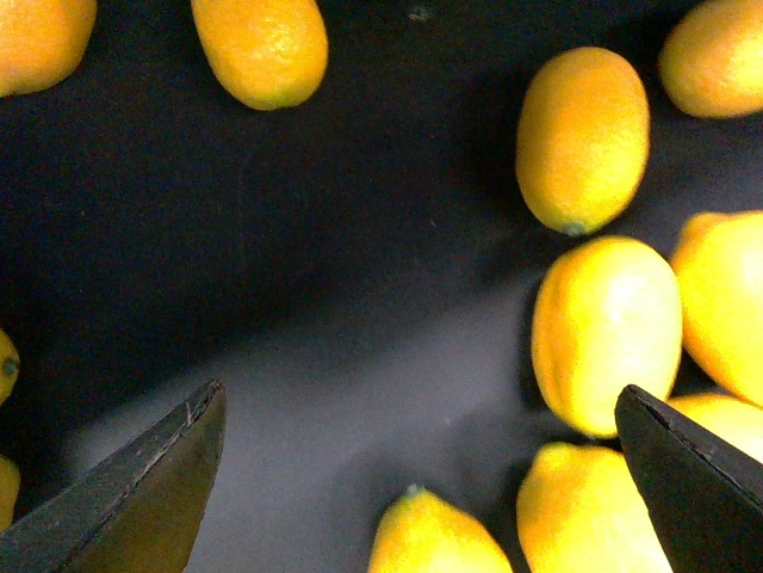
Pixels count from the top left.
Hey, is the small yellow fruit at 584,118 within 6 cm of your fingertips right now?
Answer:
no
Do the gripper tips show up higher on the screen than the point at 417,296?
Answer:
no
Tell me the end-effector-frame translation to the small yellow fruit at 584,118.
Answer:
7.3 cm right, then 3.5 cm up, then 12.4 cm forward
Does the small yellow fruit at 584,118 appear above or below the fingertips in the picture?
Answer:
above
